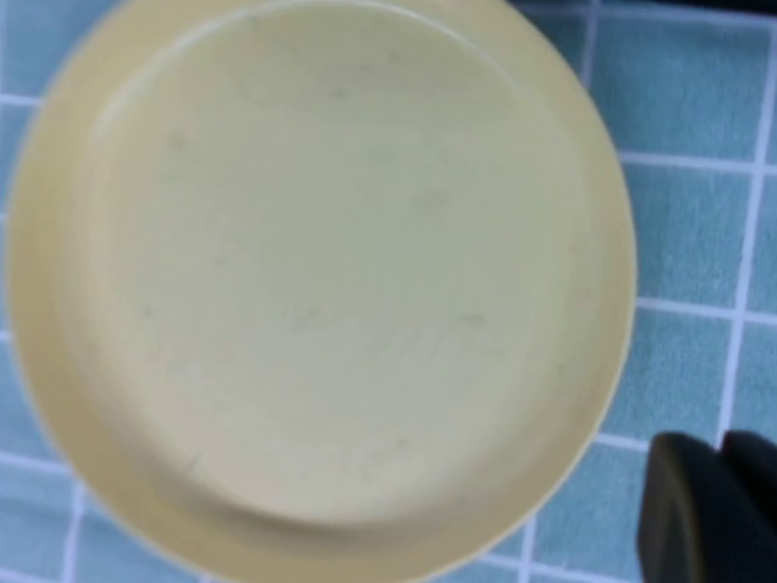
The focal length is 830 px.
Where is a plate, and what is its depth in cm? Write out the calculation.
Location: (318, 253)
Edge pixels: (6, 258), (634, 258)
Apparent span = 634 - 6 = 628 px
Actual span: about 20.0 cm
Distance from the camera = focal length * actual span / apparent span = 830 * 20.0 / 628 = 26.4 cm
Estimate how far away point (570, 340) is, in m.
0.25
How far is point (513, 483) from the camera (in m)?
0.25
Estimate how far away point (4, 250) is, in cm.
27.5
